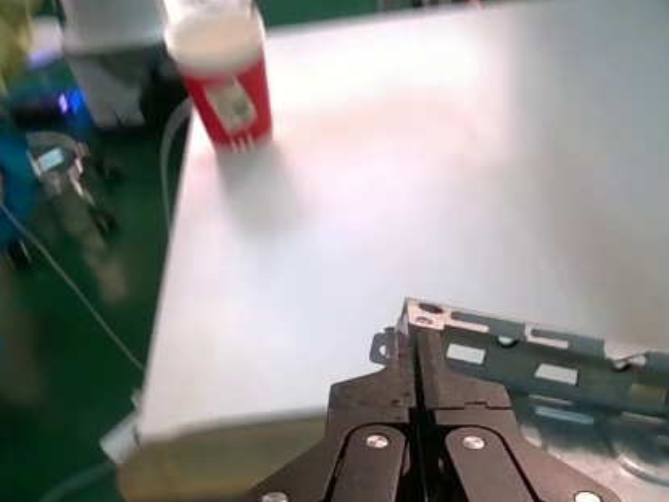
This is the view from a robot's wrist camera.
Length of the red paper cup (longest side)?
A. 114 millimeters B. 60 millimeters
A.
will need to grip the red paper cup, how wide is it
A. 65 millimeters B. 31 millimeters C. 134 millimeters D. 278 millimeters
A.
